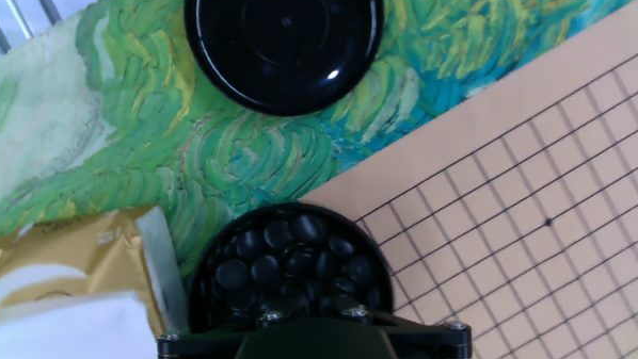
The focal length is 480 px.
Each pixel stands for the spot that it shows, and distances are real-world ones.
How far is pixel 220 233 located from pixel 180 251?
6.2 cm

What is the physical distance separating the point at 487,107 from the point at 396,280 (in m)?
0.139

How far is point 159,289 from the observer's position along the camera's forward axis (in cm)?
29.9

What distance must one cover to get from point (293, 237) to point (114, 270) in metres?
0.109

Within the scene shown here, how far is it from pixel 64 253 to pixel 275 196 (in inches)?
5.36

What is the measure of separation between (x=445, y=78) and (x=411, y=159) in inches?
2.41

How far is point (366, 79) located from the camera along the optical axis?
338 mm

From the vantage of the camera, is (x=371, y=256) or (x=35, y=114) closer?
(x=371, y=256)

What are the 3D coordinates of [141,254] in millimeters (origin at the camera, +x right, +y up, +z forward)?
(-107, -45, 290)

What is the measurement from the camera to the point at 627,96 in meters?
0.343

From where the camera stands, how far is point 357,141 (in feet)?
1.118

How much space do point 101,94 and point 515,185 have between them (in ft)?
0.974

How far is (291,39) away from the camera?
1.088 feet

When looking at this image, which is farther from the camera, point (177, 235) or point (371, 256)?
point (177, 235)

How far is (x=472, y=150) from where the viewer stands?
34.3 cm

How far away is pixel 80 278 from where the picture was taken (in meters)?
0.284

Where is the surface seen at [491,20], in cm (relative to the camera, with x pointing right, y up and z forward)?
(11.9, 11.0, 33.6)

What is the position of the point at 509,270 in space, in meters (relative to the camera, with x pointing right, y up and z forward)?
(0.138, -0.066, 0.350)

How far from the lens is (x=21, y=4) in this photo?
32.6 cm

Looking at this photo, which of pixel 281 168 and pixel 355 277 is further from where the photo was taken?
pixel 281 168

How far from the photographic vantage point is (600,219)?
0.349m
